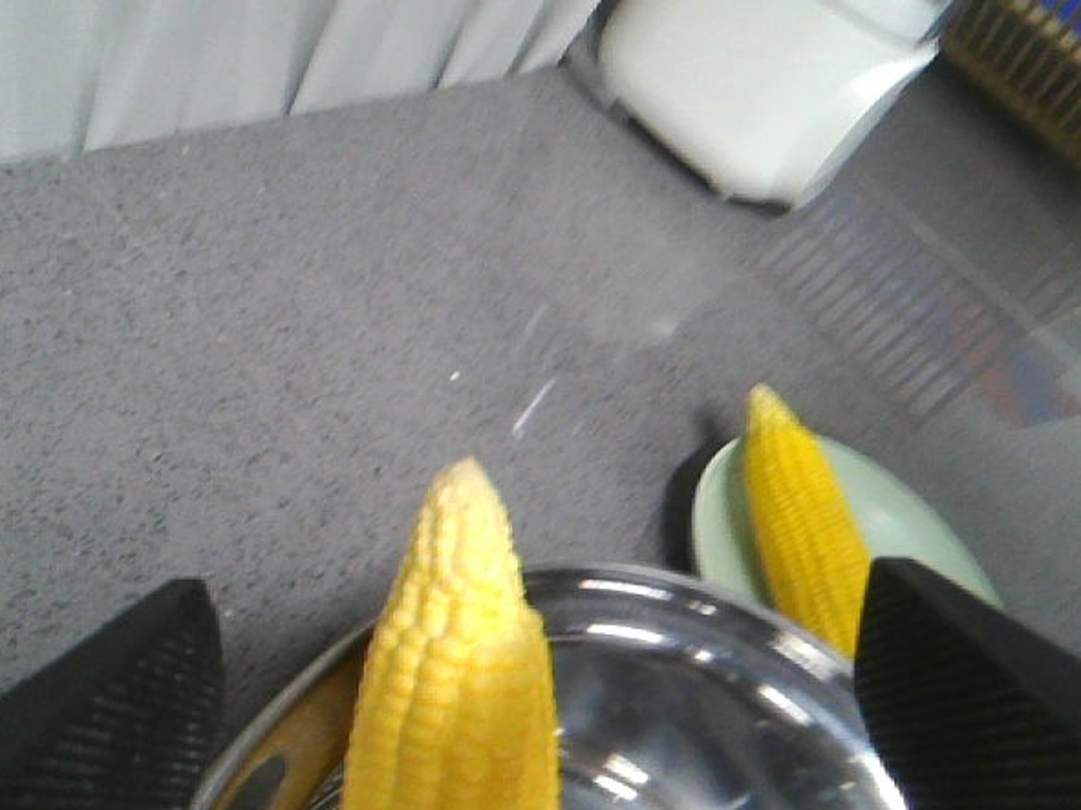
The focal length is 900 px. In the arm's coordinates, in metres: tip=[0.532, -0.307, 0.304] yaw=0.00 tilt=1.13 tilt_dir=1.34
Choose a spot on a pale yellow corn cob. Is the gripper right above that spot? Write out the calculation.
Pale yellow corn cob: pixel (450, 785)
Where the gripper would land: (358, 783)
Gap right in the image: about 0.016 m
Gap up in the image: about 0.000 m
Image right, in the arm's axes = (cos(yaw), sin(yaw)) = (cos(0.00), sin(0.00)) = (1.000, 0.000)
Image up, in the arm's axes = (-sin(yaw), cos(yaw)) = (0.000, 1.000)
Move = gap right * image right + gap up * image up = 0.016 * (1.000, 0.000) + 0.000 * (0.000, 1.000) = (0.016, 0.000) m
Goal = tip + move = (0.532, -0.307) + (0.016, 0.000) = (0.548, -0.307) m
Length of the move = sqrt(0.016^2 + 0.000^2) = 0.016 m
Lined up (within 0.02 m)? 0.016 < 0.02, so yes
